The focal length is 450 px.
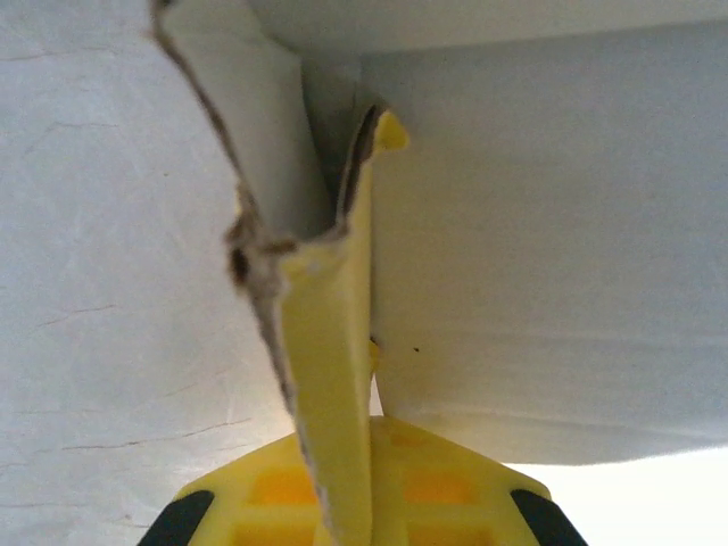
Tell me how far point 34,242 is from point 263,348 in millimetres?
57

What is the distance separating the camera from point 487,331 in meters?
0.119

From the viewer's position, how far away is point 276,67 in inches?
3.84

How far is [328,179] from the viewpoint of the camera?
0.107 meters

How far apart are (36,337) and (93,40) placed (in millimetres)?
68

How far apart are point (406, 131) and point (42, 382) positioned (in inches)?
4.10

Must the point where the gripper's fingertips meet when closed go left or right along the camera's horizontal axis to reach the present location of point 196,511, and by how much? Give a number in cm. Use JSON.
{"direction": "left", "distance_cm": 2.2}

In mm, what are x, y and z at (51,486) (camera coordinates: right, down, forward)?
(-74, 52, 108)

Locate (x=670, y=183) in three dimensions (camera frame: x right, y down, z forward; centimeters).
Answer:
(7.7, -2.2, 10.9)

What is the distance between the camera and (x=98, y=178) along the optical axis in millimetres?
100

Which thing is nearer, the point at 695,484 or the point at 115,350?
the point at 115,350

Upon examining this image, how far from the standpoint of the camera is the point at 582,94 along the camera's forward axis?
0.103 m

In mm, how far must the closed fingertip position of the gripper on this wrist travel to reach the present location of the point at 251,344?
37

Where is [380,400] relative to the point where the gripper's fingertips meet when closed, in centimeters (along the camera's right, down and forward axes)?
(0.5, -0.1, 2.9)

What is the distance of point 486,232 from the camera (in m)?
0.112

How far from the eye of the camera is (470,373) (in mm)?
122

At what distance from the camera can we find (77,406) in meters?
0.106

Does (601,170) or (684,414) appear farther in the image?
(684,414)

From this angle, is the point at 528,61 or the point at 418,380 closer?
the point at 528,61

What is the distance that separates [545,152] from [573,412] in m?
0.073

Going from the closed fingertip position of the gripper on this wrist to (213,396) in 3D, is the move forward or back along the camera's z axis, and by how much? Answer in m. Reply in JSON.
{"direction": "forward", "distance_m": 0.019}

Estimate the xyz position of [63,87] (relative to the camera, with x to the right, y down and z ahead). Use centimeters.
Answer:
(-6.4, -4.1, 9.6)

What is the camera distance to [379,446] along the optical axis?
78 mm

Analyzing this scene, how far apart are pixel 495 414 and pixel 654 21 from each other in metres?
0.104
